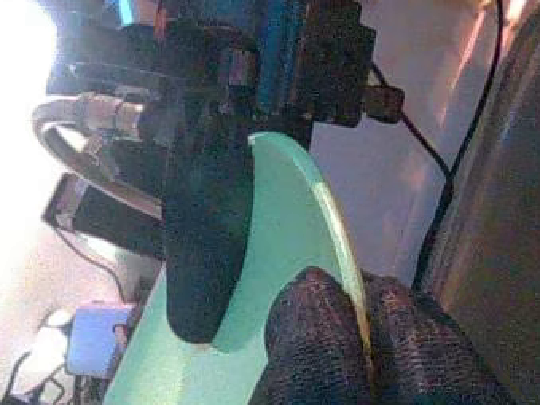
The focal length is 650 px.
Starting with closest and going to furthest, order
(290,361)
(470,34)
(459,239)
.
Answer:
1. (290,361)
2. (459,239)
3. (470,34)

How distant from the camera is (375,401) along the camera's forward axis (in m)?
0.073

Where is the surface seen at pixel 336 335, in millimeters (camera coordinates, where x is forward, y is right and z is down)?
(76, 8, 16)

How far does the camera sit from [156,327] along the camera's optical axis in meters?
0.235

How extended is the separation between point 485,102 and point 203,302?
1.734 ft

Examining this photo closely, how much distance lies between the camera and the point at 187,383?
0.686ft

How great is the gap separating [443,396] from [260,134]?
4.71 inches

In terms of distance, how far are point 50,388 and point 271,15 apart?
23.42 inches

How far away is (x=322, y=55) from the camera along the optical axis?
0.175 meters

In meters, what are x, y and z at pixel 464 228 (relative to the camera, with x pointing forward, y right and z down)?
(0.545, 0.168, 0.023)

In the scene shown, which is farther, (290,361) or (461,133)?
(461,133)

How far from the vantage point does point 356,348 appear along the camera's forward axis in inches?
2.95

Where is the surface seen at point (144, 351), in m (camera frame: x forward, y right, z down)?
(0.236, -0.046, 0.055)

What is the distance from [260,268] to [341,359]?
4.24 inches

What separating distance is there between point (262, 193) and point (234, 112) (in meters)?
0.024

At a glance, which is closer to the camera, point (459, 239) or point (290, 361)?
point (290, 361)

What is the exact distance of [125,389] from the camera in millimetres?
234

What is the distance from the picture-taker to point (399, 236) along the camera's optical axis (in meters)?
0.632

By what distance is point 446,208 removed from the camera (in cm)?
62.6

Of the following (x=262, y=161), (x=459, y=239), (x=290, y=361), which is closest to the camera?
(x=290, y=361)

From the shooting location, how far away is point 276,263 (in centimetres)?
17.0

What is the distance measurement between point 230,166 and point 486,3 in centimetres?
59.7

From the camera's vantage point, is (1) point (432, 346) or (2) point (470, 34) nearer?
(1) point (432, 346)
